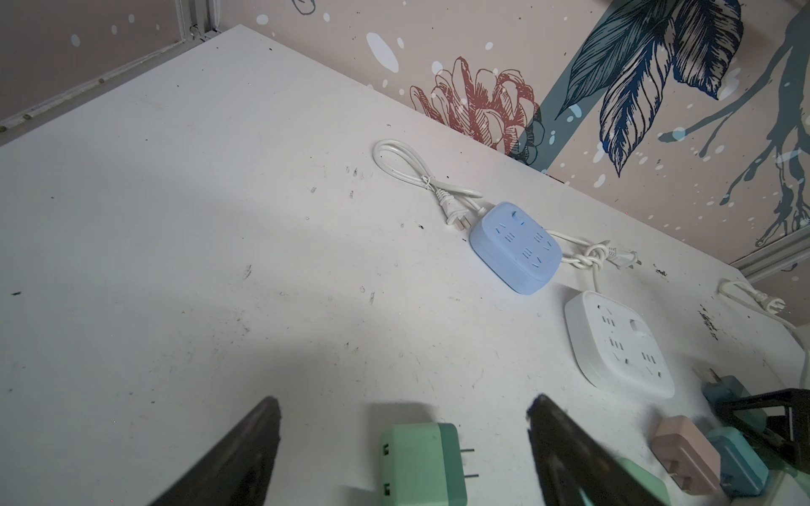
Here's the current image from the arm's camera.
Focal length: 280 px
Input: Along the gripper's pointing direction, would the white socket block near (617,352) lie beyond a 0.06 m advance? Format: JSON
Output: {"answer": true}
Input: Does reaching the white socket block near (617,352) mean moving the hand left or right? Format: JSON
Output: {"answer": "right"}
